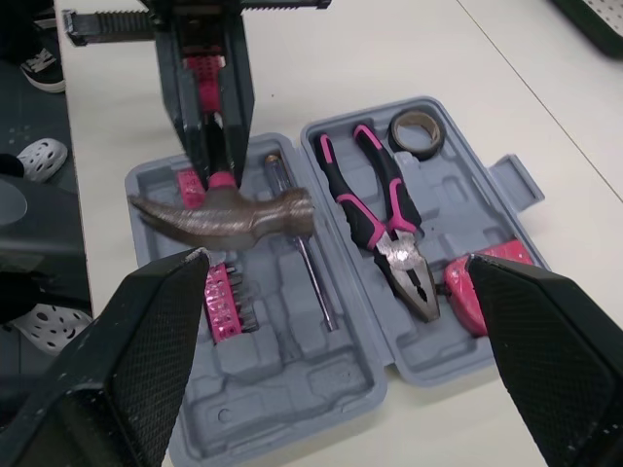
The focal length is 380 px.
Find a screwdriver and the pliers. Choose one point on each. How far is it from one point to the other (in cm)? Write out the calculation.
Screwdriver: at (279, 182), depth ≈ 27.0 cm
Pliers: at (390, 240), depth ≈ 25.0 cm
Difference across the image ≈ 8.5 cm
Depth difference = 27.0 - 25.0 = 2.0 cm
Distance = √(difference across the image² + depth difference²) = √(8.5² + 2.0²) = 8.7 cm
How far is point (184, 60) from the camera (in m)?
0.165
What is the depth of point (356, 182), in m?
0.274
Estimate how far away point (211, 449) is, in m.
0.196
